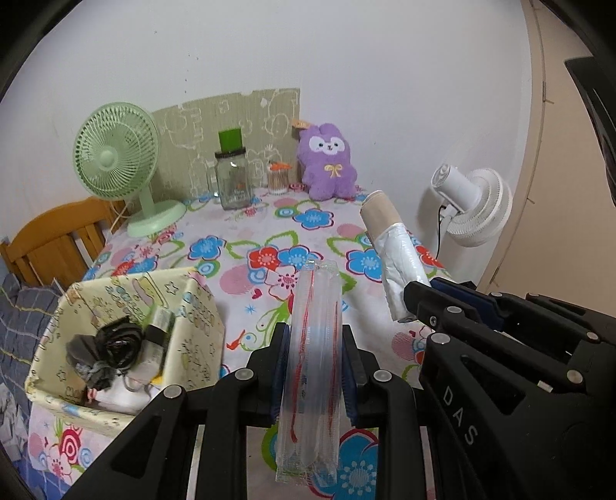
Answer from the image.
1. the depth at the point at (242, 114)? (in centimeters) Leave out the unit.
50.7
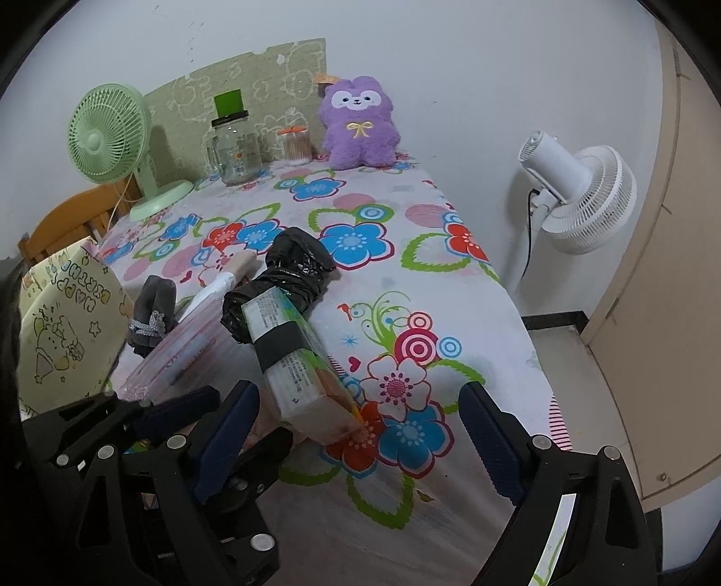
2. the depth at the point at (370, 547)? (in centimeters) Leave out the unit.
9.2
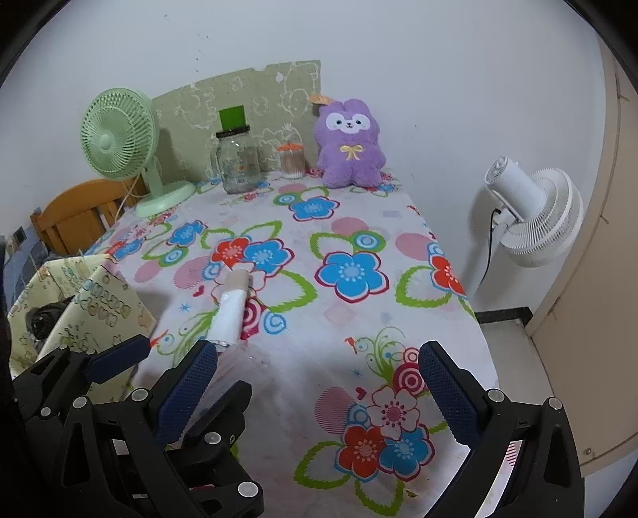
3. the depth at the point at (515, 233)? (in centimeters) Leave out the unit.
45.3
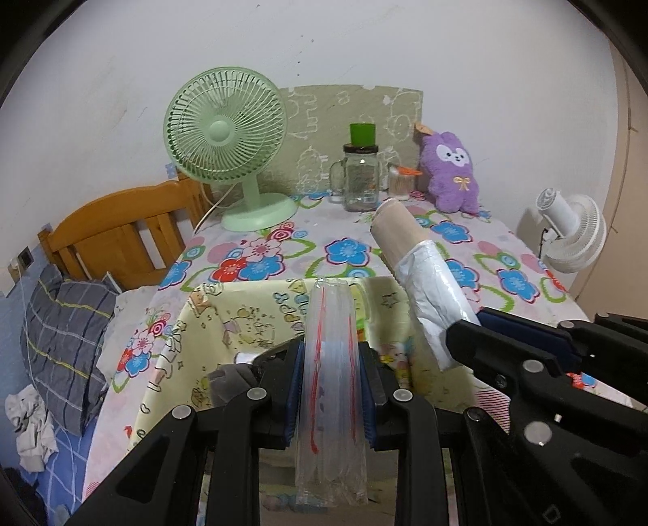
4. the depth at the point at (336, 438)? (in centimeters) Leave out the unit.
8.0
